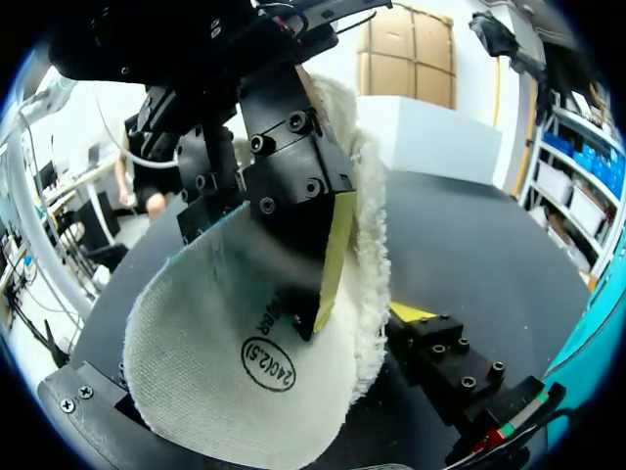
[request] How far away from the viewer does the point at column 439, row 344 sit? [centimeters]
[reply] 6.3 cm
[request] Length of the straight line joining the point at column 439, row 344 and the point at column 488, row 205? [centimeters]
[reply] 34.3 cm
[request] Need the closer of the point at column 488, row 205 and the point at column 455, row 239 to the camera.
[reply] the point at column 455, row 239
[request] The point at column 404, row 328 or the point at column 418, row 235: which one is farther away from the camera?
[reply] the point at column 418, row 235
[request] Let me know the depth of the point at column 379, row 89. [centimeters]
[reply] 110.6 cm
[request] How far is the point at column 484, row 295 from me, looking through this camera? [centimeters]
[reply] 12.7 cm
